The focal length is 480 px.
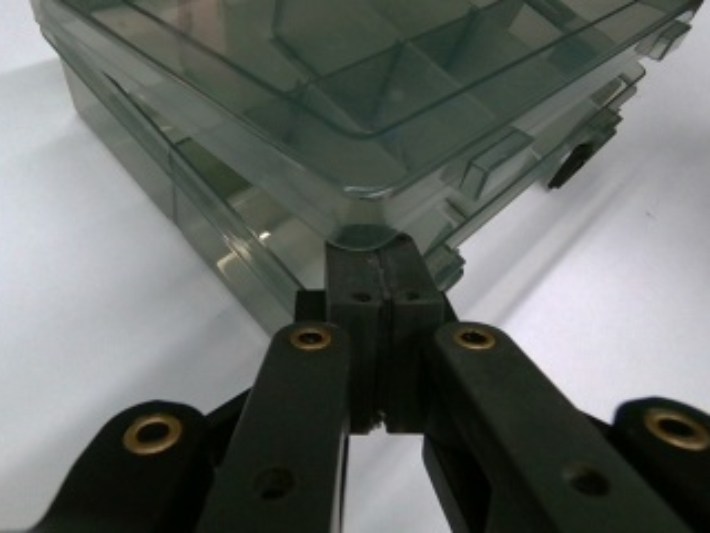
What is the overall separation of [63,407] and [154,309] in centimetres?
3.5

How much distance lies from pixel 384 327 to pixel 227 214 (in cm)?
4.3

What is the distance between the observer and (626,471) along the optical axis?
0.171 ft

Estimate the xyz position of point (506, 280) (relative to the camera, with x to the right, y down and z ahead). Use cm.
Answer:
(5.8, 0.5, 18.7)

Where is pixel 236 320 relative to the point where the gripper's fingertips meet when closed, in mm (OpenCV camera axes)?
(-41, 15, 36)

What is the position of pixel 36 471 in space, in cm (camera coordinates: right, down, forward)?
(-7.8, 5.0, 11.3)

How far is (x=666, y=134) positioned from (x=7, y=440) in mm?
327

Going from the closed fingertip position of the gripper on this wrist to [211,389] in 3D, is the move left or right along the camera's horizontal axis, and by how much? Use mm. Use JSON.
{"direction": "left", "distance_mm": 46}

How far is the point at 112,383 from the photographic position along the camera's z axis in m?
0.128

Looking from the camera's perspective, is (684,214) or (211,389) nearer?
(211,389)

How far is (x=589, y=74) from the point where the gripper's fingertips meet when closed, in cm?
8.1

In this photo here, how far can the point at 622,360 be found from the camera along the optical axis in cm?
18.4

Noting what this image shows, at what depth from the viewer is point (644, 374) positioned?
0.184 meters

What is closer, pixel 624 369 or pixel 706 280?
pixel 624 369

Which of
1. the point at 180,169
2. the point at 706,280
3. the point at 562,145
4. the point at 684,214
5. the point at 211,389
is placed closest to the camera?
the point at 180,169

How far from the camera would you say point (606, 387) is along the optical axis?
17.6cm

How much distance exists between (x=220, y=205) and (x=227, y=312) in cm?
5.4

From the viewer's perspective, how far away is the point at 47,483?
113 millimetres

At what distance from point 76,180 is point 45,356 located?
0.199 ft

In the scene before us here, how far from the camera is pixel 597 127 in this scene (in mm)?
195

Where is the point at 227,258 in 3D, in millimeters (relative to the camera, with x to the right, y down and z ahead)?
(-37, -2, 137)

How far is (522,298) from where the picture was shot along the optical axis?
185 millimetres

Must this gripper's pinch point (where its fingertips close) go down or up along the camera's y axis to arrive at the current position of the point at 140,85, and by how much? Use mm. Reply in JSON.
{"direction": "up", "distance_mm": 43}

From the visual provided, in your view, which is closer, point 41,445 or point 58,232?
point 41,445

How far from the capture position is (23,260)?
13.7cm

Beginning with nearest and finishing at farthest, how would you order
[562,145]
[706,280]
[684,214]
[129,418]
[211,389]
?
1. [129,418]
2. [211,389]
3. [562,145]
4. [706,280]
5. [684,214]

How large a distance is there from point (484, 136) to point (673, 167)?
0.715 ft
